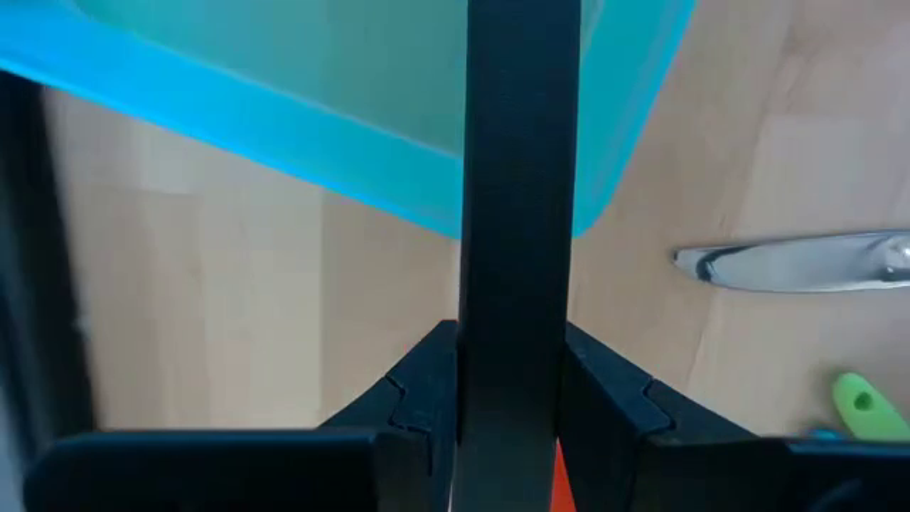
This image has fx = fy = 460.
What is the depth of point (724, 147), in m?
0.146
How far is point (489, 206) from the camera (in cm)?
8.2
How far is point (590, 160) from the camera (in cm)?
14.6
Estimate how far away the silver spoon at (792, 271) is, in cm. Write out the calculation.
Real size ≈ 2.0 cm
Edges: (790, 236), (794, 293)
Size in the image = √((794 - 790)² + (293 - 236)²) = 57 px
Depth = focal length × real size / size in the image = 460 × 2.0 / 57 = 16.1 cm
